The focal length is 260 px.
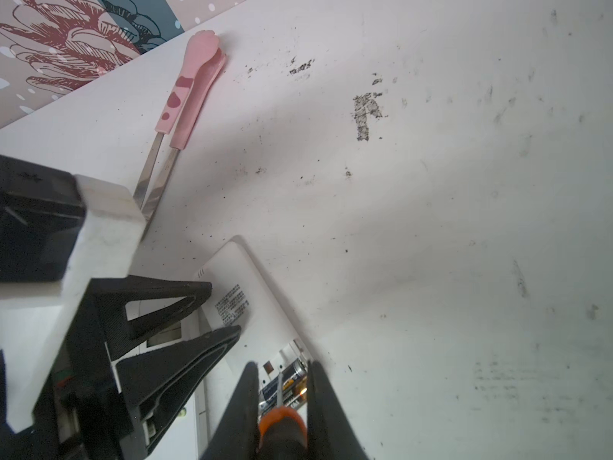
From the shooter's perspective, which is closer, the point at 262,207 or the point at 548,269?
the point at 548,269

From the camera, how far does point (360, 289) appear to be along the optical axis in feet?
0.634

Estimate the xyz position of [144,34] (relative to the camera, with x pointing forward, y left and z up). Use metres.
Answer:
(0.375, 0.252, 0.284)

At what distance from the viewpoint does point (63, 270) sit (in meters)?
0.082

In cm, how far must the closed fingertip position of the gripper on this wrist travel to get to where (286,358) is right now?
9.1

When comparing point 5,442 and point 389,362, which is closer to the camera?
point 5,442

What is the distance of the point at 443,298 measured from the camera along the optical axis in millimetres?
179

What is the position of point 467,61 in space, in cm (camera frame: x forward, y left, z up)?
(22.0, -12.9, 12.8)

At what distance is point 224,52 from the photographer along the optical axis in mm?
309

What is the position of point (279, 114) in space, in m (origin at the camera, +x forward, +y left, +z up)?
(0.258, 0.028, 0.109)

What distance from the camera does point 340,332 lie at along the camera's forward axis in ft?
0.619

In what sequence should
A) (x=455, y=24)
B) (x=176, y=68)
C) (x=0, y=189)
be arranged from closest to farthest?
(x=0, y=189), (x=455, y=24), (x=176, y=68)

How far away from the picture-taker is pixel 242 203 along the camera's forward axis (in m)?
0.241

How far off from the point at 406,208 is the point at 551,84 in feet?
0.423

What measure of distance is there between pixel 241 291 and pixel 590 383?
8.17 inches

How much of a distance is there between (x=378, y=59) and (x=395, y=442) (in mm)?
281

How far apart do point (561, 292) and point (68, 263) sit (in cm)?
24.5

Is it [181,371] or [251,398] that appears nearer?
[251,398]

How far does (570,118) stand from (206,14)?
0.433 meters

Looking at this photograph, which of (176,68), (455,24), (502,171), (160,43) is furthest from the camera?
(160,43)

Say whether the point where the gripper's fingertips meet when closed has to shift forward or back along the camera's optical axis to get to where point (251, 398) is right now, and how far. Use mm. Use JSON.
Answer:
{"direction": "back", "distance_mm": 24}

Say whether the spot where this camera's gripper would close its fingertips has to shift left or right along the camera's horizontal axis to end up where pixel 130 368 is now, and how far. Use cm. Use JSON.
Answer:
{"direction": "left", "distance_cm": 7.4}

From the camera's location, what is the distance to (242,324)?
0.190m

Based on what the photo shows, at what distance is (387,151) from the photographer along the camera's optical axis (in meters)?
0.217

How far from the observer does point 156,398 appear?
0.395ft

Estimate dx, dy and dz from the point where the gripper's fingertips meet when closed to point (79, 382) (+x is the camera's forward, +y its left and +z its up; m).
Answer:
(0.010, 0.089, -0.013)

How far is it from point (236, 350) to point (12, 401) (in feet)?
0.384
